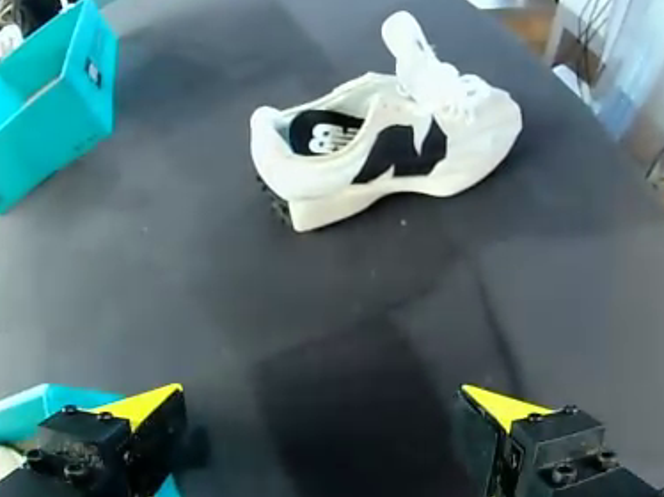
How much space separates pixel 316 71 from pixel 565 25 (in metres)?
1.123

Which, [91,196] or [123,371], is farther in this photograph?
[91,196]

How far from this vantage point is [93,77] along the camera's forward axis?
0.479 meters

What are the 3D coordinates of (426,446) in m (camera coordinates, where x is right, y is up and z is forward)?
(0.084, -0.172, 0.289)

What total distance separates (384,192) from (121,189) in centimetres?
35.1

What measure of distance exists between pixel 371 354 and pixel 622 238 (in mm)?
311

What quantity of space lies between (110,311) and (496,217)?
442 mm

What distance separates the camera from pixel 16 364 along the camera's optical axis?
36.9cm

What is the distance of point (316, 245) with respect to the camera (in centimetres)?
37.9

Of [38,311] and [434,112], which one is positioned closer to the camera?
[434,112]

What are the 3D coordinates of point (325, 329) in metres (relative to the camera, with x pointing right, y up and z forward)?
(-0.006, -0.075, 0.344)

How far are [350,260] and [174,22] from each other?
0.645 metres

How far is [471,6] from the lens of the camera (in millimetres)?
522

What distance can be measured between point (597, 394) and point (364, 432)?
23.0cm

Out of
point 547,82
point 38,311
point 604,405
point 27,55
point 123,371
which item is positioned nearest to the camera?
point 604,405

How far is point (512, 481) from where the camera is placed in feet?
0.210

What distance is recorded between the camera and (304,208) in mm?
361

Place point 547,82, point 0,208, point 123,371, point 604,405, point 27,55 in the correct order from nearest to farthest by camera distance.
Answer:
point 604,405 → point 123,371 → point 547,82 → point 0,208 → point 27,55

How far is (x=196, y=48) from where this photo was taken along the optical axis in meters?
0.564

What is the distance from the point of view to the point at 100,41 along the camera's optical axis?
1.782 ft

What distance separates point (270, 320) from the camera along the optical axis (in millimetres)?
354

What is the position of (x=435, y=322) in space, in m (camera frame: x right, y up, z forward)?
(0.096, -0.067, 0.332)

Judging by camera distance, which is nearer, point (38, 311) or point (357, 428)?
point (357, 428)
